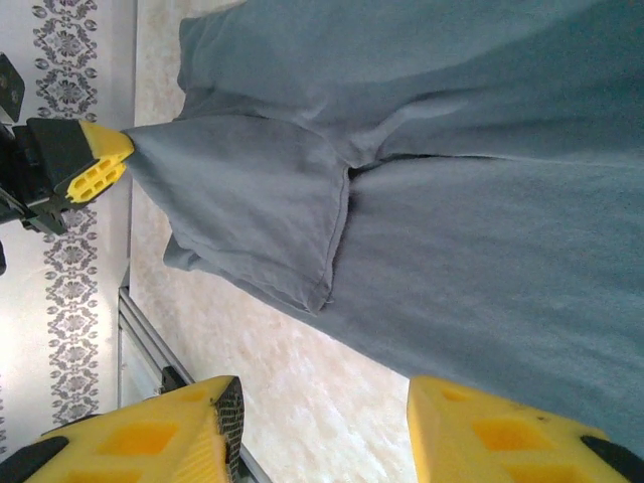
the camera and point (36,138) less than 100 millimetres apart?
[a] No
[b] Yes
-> [a] No
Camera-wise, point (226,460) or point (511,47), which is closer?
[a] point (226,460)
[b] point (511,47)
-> [a] point (226,460)
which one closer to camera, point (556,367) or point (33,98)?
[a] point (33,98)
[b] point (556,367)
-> [b] point (556,367)
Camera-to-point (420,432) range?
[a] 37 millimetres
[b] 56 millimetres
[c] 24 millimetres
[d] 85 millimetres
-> [d] 85 millimetres
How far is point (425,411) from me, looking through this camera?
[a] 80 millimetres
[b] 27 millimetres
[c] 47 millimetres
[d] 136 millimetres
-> [a] 80 millimetres
